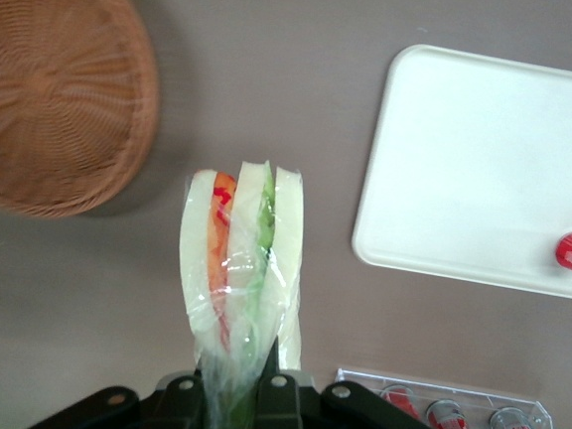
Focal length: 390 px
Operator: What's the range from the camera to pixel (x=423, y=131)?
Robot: about 45.1 cm
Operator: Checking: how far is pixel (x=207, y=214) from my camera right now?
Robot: about 15.0 cm
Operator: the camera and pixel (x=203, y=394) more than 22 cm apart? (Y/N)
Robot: N
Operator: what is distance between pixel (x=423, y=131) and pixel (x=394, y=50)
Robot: about 9.8 cm
